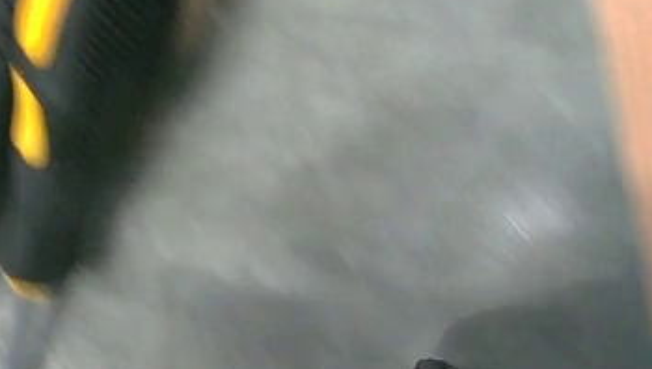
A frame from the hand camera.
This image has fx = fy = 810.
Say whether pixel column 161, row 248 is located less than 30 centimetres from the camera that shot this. yes
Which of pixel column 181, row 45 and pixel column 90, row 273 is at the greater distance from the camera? pixel column 90, row 273
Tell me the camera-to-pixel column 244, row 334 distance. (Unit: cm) around 18.0 centimetres
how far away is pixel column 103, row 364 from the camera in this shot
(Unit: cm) around 20.8 centimetres
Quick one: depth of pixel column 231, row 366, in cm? around 18.4 centimetres
